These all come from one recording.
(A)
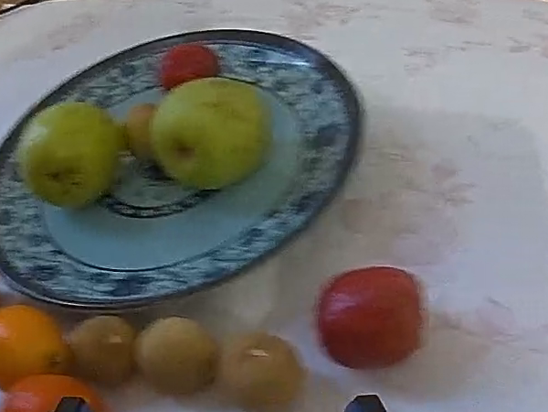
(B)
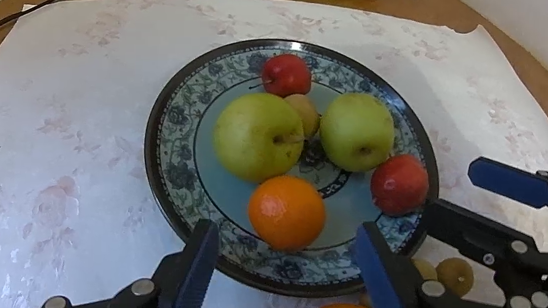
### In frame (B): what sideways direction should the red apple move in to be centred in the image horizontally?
Left

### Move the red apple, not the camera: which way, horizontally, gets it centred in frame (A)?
Left

